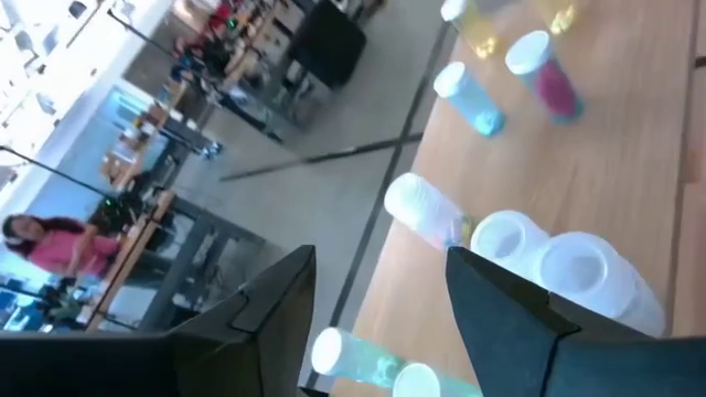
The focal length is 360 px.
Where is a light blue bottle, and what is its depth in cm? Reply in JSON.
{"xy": [457, 87], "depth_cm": 25.2}
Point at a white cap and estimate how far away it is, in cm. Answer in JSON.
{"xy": [527, 54], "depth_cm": 21.2}
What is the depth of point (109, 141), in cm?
404.0
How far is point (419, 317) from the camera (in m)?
0.248
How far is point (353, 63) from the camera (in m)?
3.211
